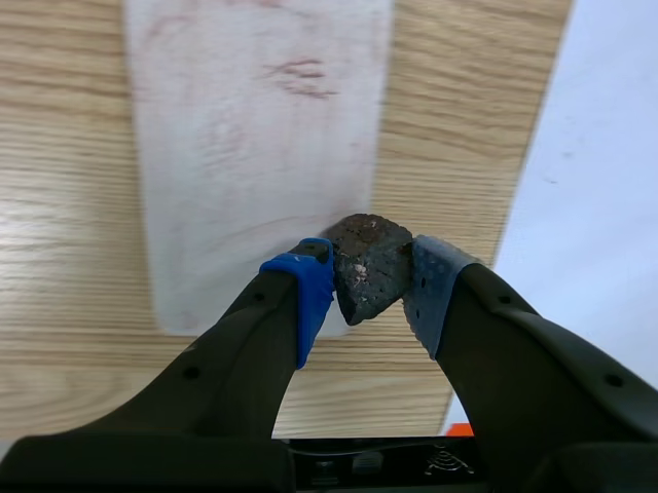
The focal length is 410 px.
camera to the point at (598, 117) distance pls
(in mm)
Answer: About 123 millimeters
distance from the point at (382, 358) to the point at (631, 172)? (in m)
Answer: About 0.106 meters
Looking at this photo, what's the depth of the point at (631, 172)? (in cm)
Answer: About 13.2 centimeters
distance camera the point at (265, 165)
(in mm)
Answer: About 103 millimeters
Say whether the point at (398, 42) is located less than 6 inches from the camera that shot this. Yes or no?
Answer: Yes
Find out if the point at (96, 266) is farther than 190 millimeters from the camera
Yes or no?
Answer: No
